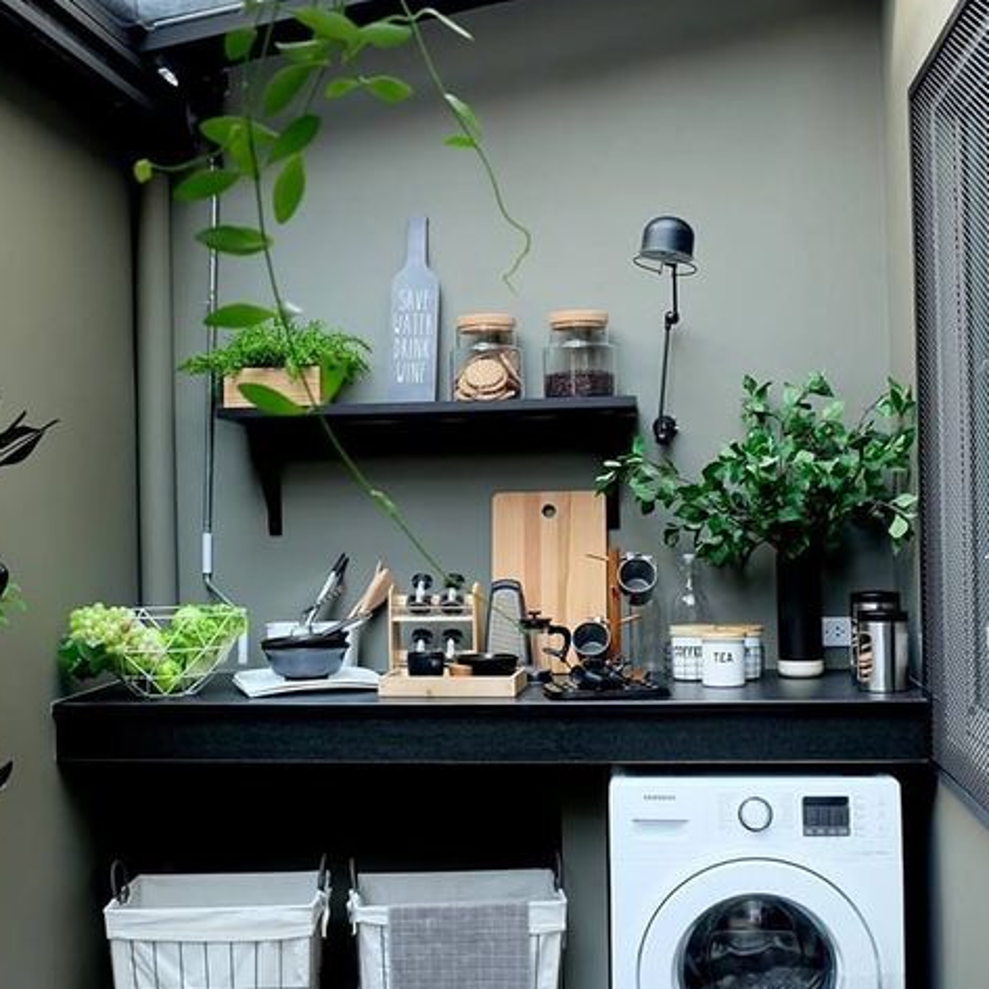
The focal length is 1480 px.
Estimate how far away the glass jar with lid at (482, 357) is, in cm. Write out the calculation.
Opposite edges: (487, 312), (487, 402)
Actual span: about 21.2 cm
Span in the image = 402 - 312 = 90 px
Distance from the camera = focal length * actual span / span in the image = 1480 * 21.2 / 90 = 348.6 cm
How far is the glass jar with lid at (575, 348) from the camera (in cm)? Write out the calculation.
Opposite edges: (578, 309), (578, 398)
Actual span: about 20.8 cm
Span in the image = 398 - 309 = 89 px
Distance from the camera = focal length * actual span / span in the image = 1480 * 20.8 / 89 = 345.9 cm
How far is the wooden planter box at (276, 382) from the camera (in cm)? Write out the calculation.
Opposite edges: (221, 389), (322, 388)
Actual span: about 23.1 cm
Span in the image = sqrt((322 - 221)^2 + (389 - 388)^2) = 101 px
Distance from the camera = focal length * actual span / span in the image = 1480 * 23.1 / 101 = 338.5 cm
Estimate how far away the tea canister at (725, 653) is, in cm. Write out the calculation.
Opposite edges: (722, 625), (722, 688)
Actual span: about 13.6 cm
Span in the image = 688 - 625 = 63 px
Distance from the camera = focal length * actual span / span in the image = 1480 * 13.6 / 63 = 319.5 cm
